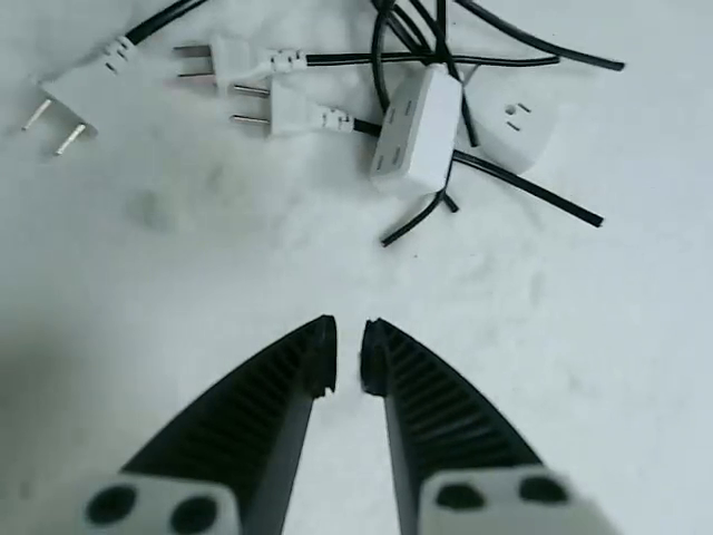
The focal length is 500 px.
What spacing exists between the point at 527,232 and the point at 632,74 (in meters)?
0.123

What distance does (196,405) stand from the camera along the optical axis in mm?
98

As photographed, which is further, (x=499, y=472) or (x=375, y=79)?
(x=375, y=79)

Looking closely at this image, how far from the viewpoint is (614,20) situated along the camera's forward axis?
289 mm

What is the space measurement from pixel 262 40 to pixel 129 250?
107 mm

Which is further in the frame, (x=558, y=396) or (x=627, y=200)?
(x=627, y=200)

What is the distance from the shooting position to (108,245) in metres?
0.192

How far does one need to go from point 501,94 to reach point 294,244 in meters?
0.123

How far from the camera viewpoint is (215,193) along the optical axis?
0.679ft

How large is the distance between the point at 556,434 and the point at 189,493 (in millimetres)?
206

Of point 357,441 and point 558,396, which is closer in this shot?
point 357,441

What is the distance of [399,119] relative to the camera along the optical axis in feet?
0.692

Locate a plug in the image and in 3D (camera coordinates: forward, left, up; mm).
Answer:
(281,112), at (218, 30, 64)

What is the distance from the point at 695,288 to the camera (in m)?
0.273

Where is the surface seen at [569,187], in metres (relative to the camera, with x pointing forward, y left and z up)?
(0.259, -0.112, 0.037)

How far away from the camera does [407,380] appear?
0.106m

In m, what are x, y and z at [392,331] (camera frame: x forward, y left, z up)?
(0.126, -0.011, -0.018)

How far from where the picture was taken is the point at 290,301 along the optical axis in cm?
20.9
